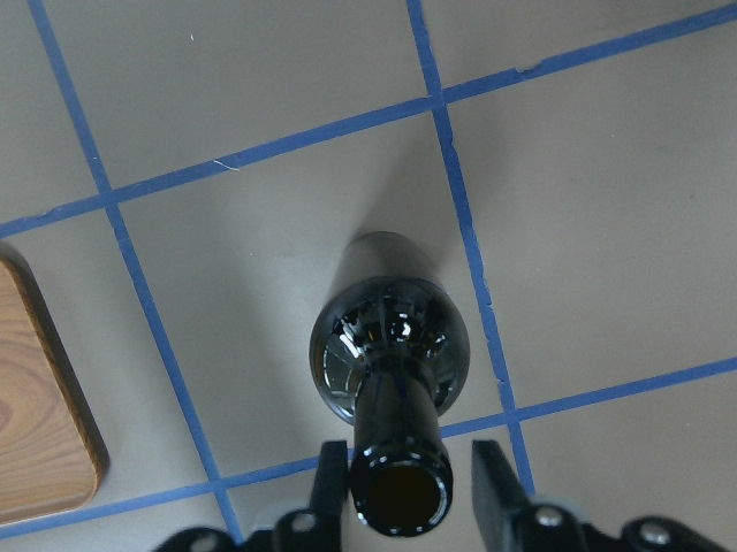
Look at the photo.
**how far forward must the claw go to be level with the brown wooden tray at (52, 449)
Measure in cm.**
25.9 centimetres

**Where does the brown wooden tray sit laterally compared with the fingertips (cm)?**
left by 27.0 centimetres

